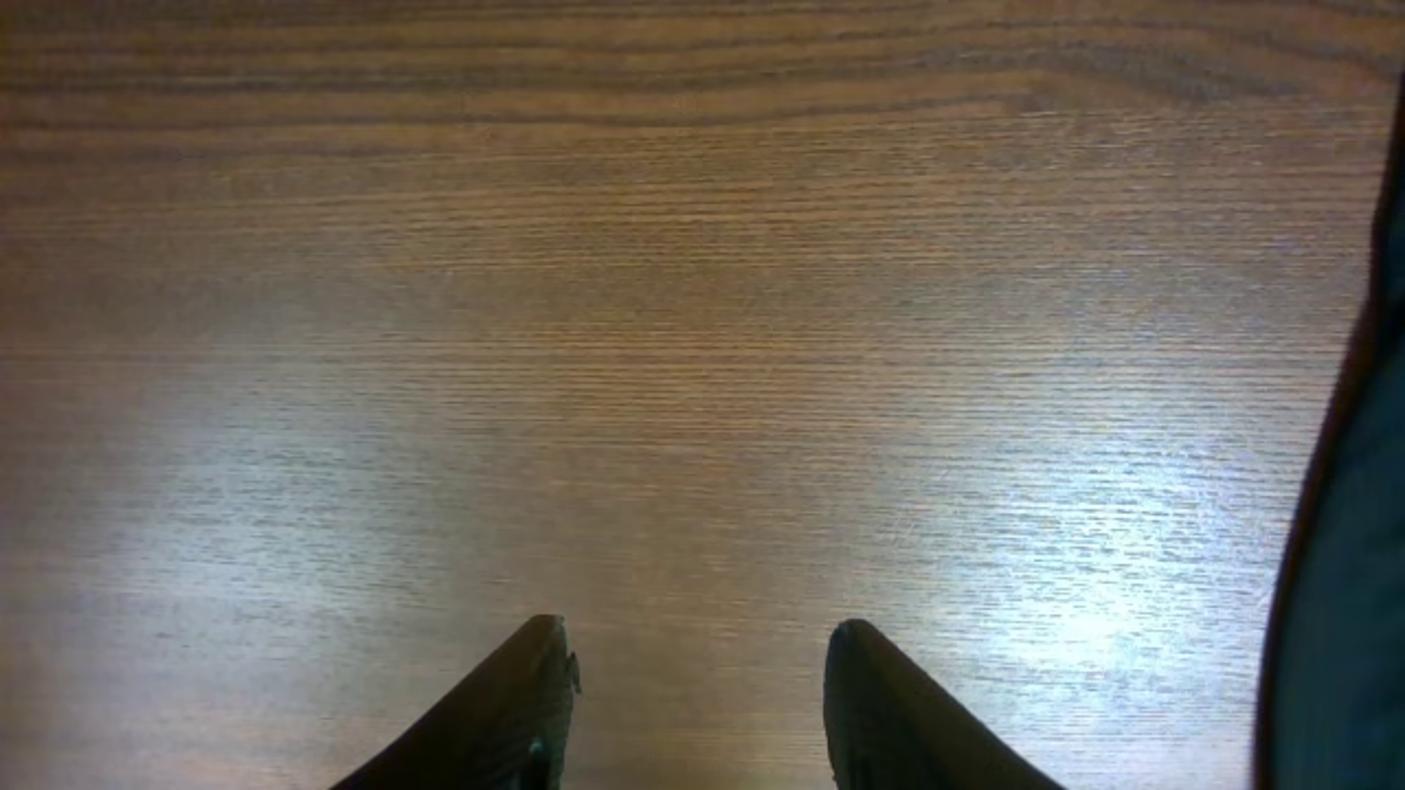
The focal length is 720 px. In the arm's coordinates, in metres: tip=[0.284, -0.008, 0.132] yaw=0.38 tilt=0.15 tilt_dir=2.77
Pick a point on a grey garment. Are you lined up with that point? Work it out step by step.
Grey garment: at (1333, 698)
Where the gripper would land: (748, 359)
Offset right in the picture ≈ 0.201 m
Offset up in the picture ≈ -0.109 m
Picture right, in the arm's axes = (cos(yaw), sin(yaw)) = (cos(0.38), sin(0.38)) = (0.929, 0.371)
Picture up, in the arm's axes = (-sin(yaw), cos(yaw)) = (-0.371, 0.929)
Move = offset right × picture right + offset up × picture up = 0.201 × (0.929, 0.371) + (-0.109) × (-0.371, 0.929) = (0.227, -0.027) m
Goal = tip + move = (0.284, -0.008) + (0.227, -0.027) = (0.511, -0.035) m
Length of the move = √(0.227² + (-0.027)²) = 0.229 m
Lined up (within 0.02 m)? 0.229 ≥ 0.02, so no
